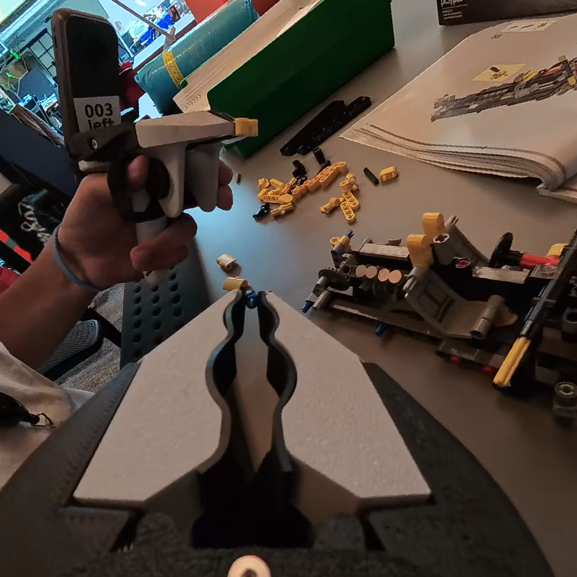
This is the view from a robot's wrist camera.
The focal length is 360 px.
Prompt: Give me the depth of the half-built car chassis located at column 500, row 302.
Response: 19.2 cm

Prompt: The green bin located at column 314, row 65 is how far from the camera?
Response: 54.0 cm

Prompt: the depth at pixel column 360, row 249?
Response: 23.9 cm

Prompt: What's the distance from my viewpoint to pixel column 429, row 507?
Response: 6.1 cm

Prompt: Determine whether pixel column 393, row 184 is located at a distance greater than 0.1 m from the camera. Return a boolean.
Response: True

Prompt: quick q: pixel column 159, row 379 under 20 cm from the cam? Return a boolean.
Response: True

